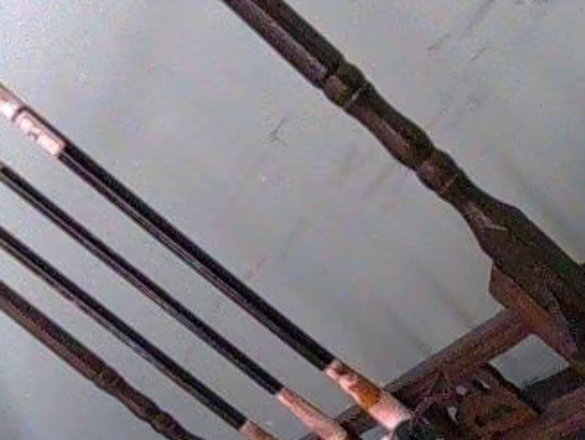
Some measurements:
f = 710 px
1. How far does the camera sit from the spot at pixel (474, 203)?
22.8 centimeters.
2. I'd like the distance from the camera to the spot at pixel (131, 246).
52.7 centimeters.
3. How far away does the spot at pixel (334, 18) sit from the point where this was shot?
34.3 centimeters.
